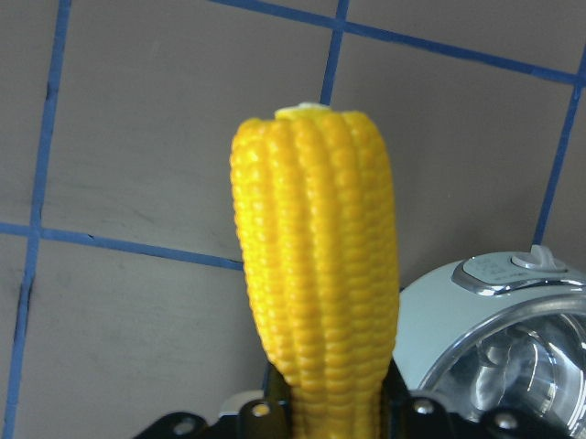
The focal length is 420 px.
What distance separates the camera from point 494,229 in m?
0.424

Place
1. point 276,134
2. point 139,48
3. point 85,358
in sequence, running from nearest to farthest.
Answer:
point 276,134, point 139,48, point 85,358

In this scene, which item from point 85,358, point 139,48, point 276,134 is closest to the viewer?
point 276,134

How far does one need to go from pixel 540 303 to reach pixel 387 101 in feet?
0.708

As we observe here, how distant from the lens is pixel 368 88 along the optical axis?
0.396 m

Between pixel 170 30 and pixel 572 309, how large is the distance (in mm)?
395

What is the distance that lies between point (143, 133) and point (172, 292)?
151 millimetres

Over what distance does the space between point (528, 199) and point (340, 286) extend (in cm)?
37.7

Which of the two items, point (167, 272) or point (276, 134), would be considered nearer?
point (276, 134)

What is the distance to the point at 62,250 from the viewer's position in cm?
39.3

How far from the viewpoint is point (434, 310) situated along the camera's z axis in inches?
13.15

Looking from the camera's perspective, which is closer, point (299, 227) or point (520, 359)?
point (299, 227)

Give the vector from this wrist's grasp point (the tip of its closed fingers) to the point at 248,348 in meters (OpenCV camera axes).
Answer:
(-0.060, 0.071, 0.259)

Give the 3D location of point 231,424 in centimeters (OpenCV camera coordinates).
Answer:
(-1.7, 5.5, 11.2)

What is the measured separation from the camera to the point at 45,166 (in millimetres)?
382

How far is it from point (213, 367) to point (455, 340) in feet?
0.781

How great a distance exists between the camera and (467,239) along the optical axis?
42.3cm

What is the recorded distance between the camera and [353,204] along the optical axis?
0.115 metres

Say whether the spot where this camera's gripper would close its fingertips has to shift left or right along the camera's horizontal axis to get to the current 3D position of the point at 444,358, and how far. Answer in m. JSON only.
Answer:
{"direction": "right", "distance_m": 0.090}

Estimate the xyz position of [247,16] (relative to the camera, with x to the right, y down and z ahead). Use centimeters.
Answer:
(-4.4, -18.1, 37.9)

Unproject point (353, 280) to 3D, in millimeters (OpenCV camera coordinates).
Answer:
(16, 17, 119)

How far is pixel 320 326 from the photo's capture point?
12.1 centimetres

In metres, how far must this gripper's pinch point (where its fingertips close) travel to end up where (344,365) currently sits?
0.040

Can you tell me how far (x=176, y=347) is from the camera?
0.413 m

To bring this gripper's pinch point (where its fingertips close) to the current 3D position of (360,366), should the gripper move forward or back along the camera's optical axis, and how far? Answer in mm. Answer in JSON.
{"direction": "back", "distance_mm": 35}

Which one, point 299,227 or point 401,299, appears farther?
point 401,299

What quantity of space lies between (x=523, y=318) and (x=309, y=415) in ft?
0.754
